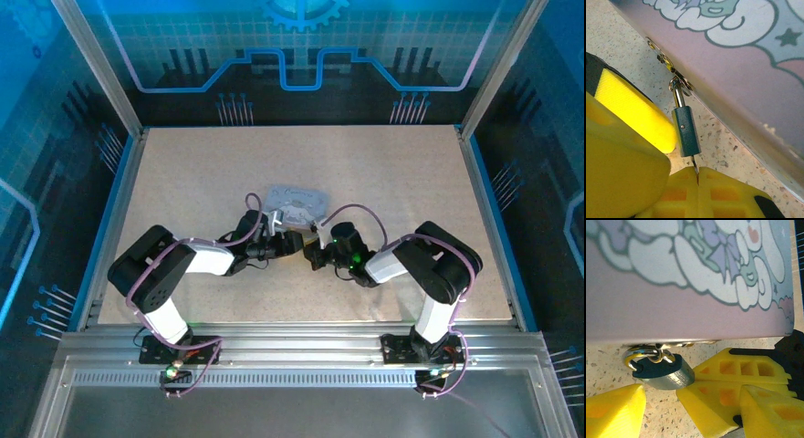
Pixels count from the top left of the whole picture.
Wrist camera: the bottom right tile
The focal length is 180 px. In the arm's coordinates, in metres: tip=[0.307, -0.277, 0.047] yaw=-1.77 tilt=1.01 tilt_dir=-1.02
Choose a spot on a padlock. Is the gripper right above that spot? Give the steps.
Padlock: pixel (663, 373)
Where the gripper would land: (650, 385)
Gap right in the image ≈ -0.020 m, ignoring height (the point only appears right of the landing spot because of the viewpoint)
Gap up in the image ≈ 0.012 m
Image right, in the arm's axes = (cos(yaw), sin(yaw)) = (cos(-1.77), sin(-1.77)) = (-0.198, -0.980)
Image up, in the arm's axes = (-sin(yaw), cos(yaw)) = (0.980, -0.198)
Move = gap right * image right + gap up * image up = -0.020 * (-0.198, -0.980) + 0.012 * (0.980, -0.198) = (0.016, 0.017) m
Goal = tip + move = (0.307, -0.277) + (0.016, 0.017) = (0.323, -0.260) m
Length of the move = sqrt(0.016^2 + 0.017^2) = 0.023 m
Lined up (within 0.02 m)? 0.023 >= 0.02, so no
